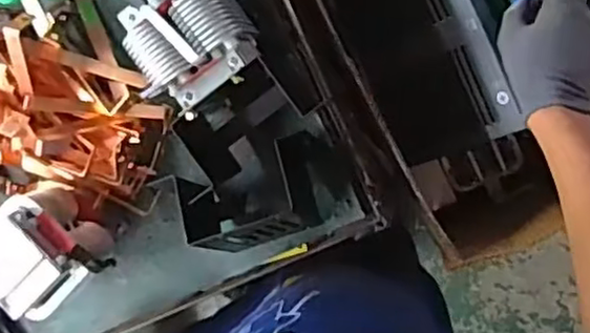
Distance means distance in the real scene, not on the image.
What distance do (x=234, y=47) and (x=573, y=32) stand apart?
0.30 m

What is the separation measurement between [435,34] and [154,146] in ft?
1.09

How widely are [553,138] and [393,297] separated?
257mm

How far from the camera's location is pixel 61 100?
732mm

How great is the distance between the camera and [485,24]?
72.6cm

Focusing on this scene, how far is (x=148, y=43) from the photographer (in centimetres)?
63.1

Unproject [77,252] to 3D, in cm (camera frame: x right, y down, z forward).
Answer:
(-19.5, 7.5, 66.2)

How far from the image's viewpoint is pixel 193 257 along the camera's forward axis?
2.437ft

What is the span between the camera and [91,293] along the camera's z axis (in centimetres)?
75.7

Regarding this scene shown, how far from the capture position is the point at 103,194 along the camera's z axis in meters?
0.72

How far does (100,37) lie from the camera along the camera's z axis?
71.6 cm

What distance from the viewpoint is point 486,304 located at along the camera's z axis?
144.8 centimetres

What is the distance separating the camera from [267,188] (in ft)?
2.32

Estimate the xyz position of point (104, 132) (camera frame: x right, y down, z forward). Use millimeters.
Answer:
(-187, -36, 705)

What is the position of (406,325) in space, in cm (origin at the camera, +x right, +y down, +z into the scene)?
(11.0, 15.0, 68.1)
